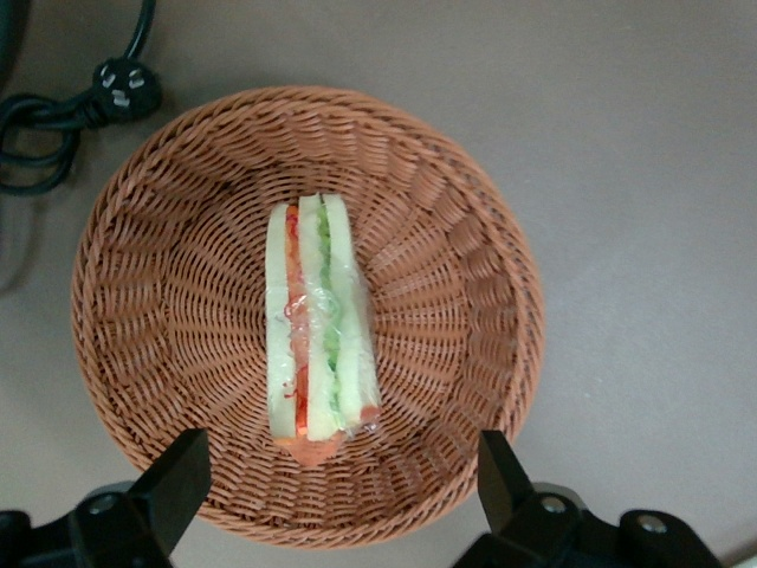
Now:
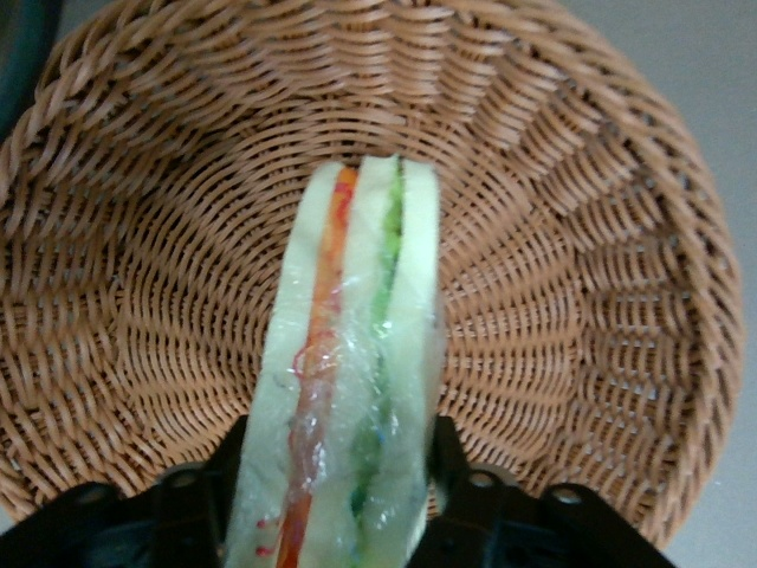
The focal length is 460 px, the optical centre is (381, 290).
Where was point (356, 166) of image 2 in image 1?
[296, 204]
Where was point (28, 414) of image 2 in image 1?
[124, 388]
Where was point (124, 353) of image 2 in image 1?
[175, 348]
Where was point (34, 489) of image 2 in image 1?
[134, 433]
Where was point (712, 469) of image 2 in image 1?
[540, 357]
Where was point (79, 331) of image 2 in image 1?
[146, 337]
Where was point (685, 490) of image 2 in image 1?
[527, 371]
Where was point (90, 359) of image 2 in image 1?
[155, 354]
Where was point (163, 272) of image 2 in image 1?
[191, 291]
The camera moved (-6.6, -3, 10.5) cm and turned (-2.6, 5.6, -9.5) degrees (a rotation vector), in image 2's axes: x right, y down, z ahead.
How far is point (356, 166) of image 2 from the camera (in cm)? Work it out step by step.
Match in image 1: (296, 204)
Lens distortion: small
With the camera's turn undone = (296, 204) rotated by (2.6, -5.6, 9.5) degrees = (265, 163)
Disparity in x = 265 - 356 = -91 px
Pixels from centre = 265 - 381 = -116 px
Depth = (focal length * move right - pixels from centre * move ahead) / disparity = (460 * (-6.6) - (-116) * 10.5) / (-91) = (-3036 - (-1218)) / (-91) = -1818 / (-91) = 20.0 cm
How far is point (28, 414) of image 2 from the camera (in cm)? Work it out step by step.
Match in image 1: (124, 388)
Lens distortion: small
With the camera's turn undone = (124, 388) rotated by (2.6, -5.6, 9.5) degrees = (52, 322)
Disparity in y = 322 - 414 = -92 px
Pixels from centre = 322 - 290 = 32 px
Depth = (focal length * move down - pixels from centre * move ahead) / disparity = (460 * (-3) - 32 * 10.5) / (-92) = (-1380 - 336) / (-92) = -1716 / (-92) = 18.7 cm
